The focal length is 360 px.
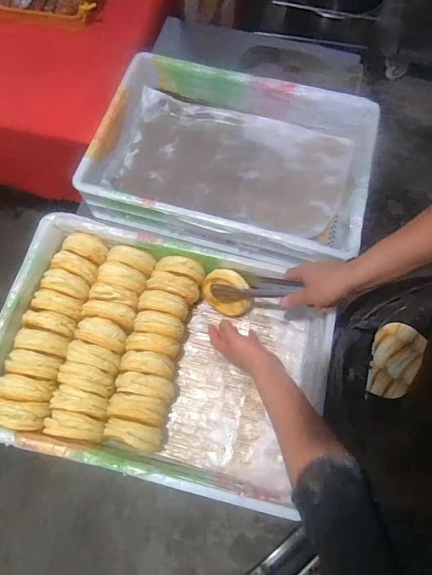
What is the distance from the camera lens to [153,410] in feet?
2.075

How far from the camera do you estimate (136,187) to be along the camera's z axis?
874mm

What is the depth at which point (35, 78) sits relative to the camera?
1.283m

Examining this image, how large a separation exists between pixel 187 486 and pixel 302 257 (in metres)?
0.484

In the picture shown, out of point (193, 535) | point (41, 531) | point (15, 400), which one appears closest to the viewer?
point (15, 400)

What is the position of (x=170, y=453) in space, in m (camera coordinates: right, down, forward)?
(-0.087, 0.313, 0.680)

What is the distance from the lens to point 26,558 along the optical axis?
56.33 inches

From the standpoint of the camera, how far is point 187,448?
2.246ft

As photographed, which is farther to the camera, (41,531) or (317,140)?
(41,531)

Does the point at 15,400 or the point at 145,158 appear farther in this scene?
the point at 145,158

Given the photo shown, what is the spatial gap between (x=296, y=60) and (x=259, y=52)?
101 millimetres

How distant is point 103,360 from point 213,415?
0.789ft

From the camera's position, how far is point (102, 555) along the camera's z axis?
1423 mm

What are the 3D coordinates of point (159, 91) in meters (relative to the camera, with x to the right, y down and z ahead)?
(-0.150, -0.518, 0.942)

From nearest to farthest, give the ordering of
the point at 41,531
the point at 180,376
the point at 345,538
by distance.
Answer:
1. the point at 345,538
2. the point at 180,376
3. the point at 41,531

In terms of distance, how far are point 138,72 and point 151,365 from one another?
689 mm

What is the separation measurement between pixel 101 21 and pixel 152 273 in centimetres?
109.0

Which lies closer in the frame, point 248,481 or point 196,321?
point 248,481

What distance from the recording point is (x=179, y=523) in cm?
135.4

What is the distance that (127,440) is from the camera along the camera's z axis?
23.60 inches

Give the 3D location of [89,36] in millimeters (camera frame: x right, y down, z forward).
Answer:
(-448, -894, 1266)

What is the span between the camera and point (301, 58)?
0.953 metres

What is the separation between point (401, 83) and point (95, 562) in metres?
2.863
